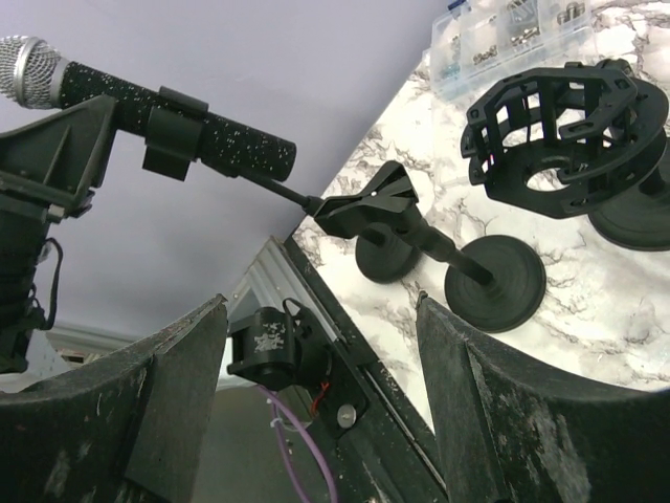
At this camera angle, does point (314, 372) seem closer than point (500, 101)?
No

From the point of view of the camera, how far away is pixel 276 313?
0.506 meters

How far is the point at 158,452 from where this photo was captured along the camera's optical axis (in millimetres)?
92

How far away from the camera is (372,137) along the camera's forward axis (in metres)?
0.686

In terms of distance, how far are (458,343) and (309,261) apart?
23.38 inches

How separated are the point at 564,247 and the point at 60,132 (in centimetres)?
45.7

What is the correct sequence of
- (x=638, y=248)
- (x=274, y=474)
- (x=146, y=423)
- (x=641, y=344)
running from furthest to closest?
(x=274, y=474)
(x=638, y=248)
(x=641, y=344)
(x=146, y=423)

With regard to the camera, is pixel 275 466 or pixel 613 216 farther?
pixel 275 466

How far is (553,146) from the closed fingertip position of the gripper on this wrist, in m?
0.209

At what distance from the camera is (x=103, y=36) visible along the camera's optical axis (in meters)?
0.508

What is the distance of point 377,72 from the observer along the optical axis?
2.280ft

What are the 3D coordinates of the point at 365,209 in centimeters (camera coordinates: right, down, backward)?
(2.1, -3.3, -30.1)

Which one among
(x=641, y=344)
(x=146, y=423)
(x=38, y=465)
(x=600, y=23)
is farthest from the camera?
(x=600, y=23)

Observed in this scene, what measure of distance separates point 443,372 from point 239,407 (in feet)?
2.080

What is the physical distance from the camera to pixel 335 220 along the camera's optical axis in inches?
12.26

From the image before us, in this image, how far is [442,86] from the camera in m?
0.596

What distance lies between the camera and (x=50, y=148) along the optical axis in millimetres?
295

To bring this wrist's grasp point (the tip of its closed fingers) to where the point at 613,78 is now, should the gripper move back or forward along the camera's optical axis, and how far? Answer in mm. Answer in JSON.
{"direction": "forward", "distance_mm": 62}

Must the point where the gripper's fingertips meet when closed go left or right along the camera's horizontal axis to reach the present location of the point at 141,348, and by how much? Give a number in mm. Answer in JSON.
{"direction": "left", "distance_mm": 41}

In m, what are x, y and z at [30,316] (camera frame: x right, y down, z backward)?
(-0.277, 0.057, -0.367)

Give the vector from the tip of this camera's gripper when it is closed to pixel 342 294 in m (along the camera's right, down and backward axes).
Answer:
(0.014, 0.041, -0.459)

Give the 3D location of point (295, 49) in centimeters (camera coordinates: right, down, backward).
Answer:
(-6.4, -30.8, -61.9)

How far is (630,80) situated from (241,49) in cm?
51.9

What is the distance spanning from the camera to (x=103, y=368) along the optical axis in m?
0.086

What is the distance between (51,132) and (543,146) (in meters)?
0.346

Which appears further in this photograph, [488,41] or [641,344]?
[488,41]

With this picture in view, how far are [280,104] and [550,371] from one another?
2.105 ft
